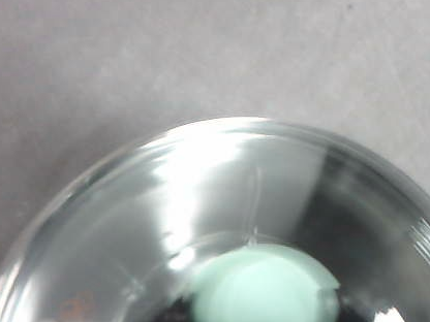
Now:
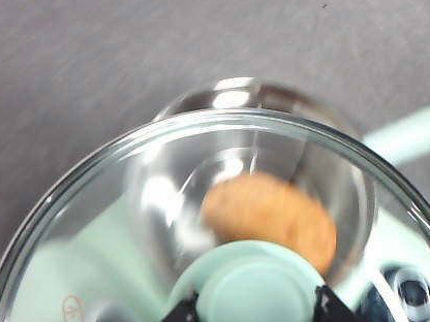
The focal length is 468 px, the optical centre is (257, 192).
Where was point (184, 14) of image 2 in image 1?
[159, 13]
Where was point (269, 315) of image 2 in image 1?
moved
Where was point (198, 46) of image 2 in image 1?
[177, 58]
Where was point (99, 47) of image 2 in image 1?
[36, 56]
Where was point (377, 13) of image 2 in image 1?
[420, 19]
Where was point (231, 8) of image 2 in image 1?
[223, 7]
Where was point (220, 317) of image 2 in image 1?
moved
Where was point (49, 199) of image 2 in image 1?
moved
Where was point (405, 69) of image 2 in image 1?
out of view
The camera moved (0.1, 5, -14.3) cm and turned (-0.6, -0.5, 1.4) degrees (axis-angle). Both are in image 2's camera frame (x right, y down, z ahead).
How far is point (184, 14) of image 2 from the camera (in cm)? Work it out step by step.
Match in image 1: (159, 13)
Lens distortion: small
Without the rotation = (159, 13) rotated by (0.6, 0.5, -1.4) degrees = (158, 10)
Parallax in x = 158 − 184 = -26 px
Pixels from centre = 158 − 257 = -99 px
Depth = (focal length × move right − pixels from centre × move ahead) / parallax = (468 × 0.1 − (-99) × (-14.3)) / (-26) = (46.8 − 1415.7) / (-26) = -1368.9 / (-26) = 52.7 cm
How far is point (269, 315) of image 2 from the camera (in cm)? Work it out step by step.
Match in image 1: it moved, so can't triangulate
Depth by eye ≈ 10.5 cm
